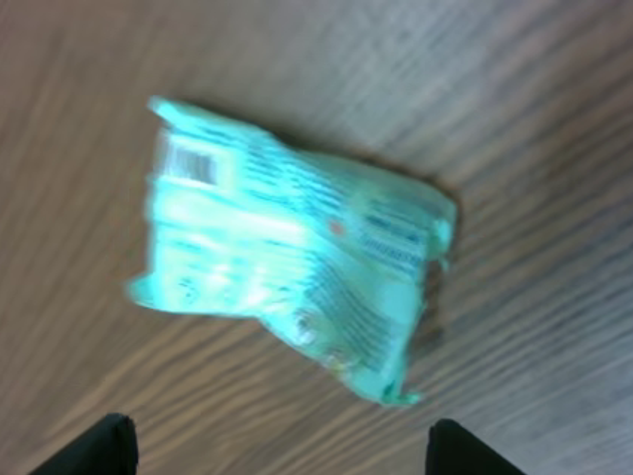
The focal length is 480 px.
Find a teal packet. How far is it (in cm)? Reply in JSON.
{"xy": [300, 236], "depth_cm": 15.2}
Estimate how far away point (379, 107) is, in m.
0.159
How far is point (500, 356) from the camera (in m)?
0.173
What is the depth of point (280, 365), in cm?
21.0
